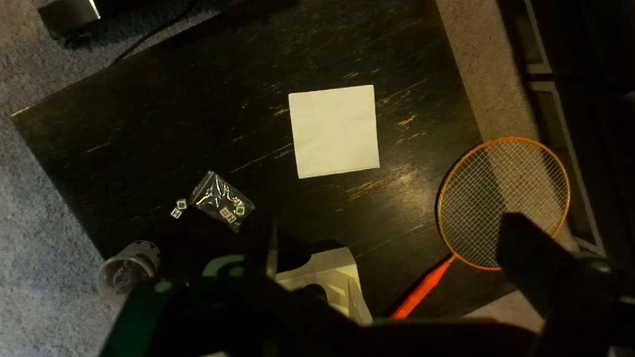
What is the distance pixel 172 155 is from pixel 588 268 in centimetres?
77.3

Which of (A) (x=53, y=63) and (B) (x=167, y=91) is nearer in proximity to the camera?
(B) (x=167, y=91)

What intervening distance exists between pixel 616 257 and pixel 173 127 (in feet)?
4.357

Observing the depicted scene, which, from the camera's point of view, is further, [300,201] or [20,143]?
[20,143]

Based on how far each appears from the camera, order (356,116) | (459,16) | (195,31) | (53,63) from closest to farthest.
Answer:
(195,31), (356,116), (53,63), (459,16)

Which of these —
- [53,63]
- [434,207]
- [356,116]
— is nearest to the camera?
[356,116]

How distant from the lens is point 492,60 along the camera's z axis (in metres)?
1.302

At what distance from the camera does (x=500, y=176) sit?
0.905 m

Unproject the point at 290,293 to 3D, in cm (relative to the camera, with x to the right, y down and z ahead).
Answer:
(-0.6, 2.8, 9.9)

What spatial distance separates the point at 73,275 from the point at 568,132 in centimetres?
154.3

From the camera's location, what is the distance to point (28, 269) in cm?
121.9

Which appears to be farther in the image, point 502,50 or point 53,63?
point 502,50

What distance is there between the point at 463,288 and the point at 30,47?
4.159 ft

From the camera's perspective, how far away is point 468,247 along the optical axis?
93.1cm

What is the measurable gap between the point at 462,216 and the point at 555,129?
2.009 ft

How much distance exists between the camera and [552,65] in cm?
118.6

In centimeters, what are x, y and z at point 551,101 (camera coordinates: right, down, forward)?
(70.1, -22.9, 125.5)

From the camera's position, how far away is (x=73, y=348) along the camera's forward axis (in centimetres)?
128.5

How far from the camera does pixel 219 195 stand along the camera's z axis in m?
0.826

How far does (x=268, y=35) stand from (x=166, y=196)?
0.369m

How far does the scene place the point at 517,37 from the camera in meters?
1.293

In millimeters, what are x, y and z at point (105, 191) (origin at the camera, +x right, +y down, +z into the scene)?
(-412, 26, 798)

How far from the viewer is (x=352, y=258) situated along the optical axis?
0.825 meters
